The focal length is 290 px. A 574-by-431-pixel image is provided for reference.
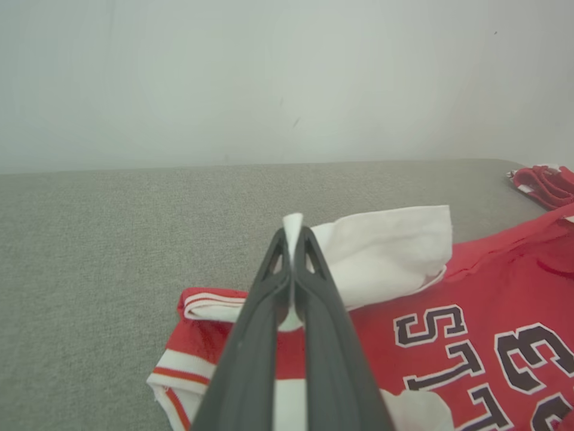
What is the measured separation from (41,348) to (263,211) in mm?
193

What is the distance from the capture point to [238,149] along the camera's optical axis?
20.42 inches

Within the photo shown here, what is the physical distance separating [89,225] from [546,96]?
0.97 m

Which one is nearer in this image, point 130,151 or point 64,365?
point 64,365

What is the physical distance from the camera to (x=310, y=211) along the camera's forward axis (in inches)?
11.72

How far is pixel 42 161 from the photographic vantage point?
16.62 inches

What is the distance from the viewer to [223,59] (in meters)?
0.43

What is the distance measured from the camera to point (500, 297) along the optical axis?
24.6cm

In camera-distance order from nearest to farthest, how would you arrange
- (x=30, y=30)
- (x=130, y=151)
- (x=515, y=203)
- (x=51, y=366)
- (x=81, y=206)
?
(x=51, y=366)
(x=81, y=206)
(x=30, y=30)
(x=515, y=203)
(x=130, y=151)

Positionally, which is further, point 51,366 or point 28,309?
point 28,309

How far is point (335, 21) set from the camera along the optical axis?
44.8 cm

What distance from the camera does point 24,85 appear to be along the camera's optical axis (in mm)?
363

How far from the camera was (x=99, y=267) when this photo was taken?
20.5 centimetres

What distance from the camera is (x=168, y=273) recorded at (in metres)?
0.21

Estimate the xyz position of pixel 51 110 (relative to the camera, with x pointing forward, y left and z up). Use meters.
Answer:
(0.391, 0.321, 0.144)

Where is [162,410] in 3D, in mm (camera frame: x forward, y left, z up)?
(146, 65, -103)

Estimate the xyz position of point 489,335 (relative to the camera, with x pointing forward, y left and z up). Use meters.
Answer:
(0.213, -0.154, -0.091)

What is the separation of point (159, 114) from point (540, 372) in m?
0.52

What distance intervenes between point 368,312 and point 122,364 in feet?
0.53

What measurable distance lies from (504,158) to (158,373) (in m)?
0.94

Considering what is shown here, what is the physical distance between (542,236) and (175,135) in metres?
0.49

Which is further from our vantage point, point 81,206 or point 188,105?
point 188,105

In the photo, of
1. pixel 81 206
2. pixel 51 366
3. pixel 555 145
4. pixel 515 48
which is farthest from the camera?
pixel 555 145
